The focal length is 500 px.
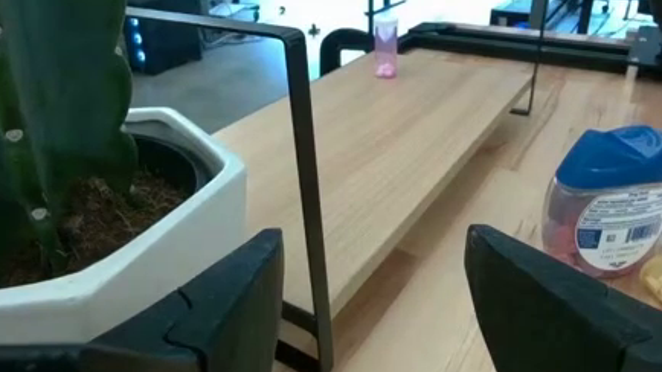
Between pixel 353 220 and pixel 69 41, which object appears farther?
pixel 353 220

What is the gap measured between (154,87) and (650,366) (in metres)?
3.194

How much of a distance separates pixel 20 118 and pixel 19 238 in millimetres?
47

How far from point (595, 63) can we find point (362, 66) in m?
0.342

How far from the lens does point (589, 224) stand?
0.965 ft

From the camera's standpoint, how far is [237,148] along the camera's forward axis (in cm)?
39.8

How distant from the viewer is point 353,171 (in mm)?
359

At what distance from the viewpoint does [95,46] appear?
0.482 feet

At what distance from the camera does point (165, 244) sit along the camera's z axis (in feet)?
0.465

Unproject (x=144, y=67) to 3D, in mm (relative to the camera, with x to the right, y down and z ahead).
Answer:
(-1241, -785, 3231)

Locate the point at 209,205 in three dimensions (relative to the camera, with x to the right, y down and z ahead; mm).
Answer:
(-39, 6, 160)

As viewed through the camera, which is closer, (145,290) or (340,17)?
(145,290)

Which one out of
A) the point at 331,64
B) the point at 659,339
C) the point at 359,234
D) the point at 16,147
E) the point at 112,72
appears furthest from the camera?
the point at 331,64

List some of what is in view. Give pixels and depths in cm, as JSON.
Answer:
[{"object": "rounded blue bottle", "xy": [612, 195], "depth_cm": 28.3}, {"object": "pink bottle", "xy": [386, 44], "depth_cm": 52.3}]

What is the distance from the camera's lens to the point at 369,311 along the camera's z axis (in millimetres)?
303

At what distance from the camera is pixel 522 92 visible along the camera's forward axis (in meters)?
0.490

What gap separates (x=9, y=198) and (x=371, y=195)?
0.218 m

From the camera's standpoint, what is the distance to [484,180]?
43.0 centimetres
